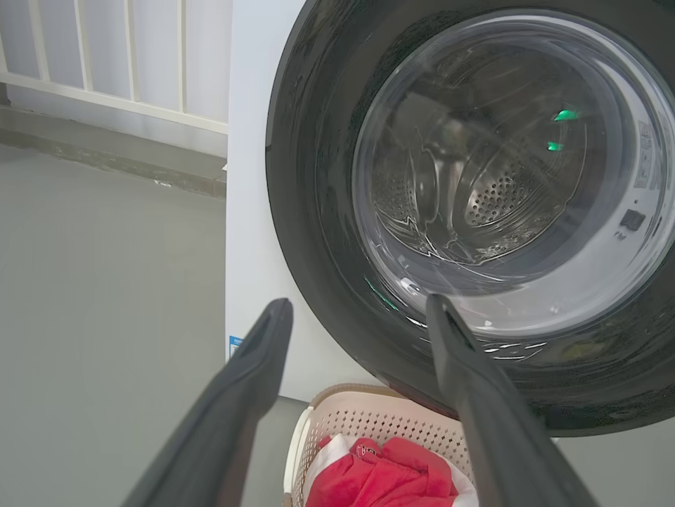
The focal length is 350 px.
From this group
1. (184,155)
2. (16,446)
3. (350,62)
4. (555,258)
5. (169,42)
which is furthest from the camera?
(184,155)

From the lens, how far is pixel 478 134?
1.220 feet

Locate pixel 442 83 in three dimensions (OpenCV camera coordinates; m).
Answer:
(0.110, -0.178, 0.346)

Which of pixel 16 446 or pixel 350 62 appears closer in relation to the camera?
pixel 350 62

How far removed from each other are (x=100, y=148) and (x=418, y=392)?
1375 millimetres

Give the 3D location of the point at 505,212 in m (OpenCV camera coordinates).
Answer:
(0.207, -0.050, 0.408)

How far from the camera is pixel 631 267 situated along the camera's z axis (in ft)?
1.25

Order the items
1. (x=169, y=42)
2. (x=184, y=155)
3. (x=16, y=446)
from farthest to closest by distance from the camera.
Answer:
1. (x=184, y=155)
2. (x=169, y=42)
3. (x=16, y=446)

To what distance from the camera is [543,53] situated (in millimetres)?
306

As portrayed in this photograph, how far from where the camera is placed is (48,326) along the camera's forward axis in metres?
0.70

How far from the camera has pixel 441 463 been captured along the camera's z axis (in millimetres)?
442

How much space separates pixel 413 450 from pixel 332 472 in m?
0.12

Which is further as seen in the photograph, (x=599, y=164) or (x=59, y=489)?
(x=59, y=489)

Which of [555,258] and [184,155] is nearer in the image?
[555,258]

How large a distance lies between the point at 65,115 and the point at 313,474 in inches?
62.27

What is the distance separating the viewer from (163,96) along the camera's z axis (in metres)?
1.14

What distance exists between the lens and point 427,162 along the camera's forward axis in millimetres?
400

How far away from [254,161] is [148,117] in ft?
3.67

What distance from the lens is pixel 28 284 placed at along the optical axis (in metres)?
0.79

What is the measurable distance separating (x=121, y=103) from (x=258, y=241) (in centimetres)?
106.9

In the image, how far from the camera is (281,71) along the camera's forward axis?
323 mm

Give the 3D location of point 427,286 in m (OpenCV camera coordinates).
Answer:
(0.117, 0.043, 0.442)

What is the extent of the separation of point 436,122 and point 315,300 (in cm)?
25.6
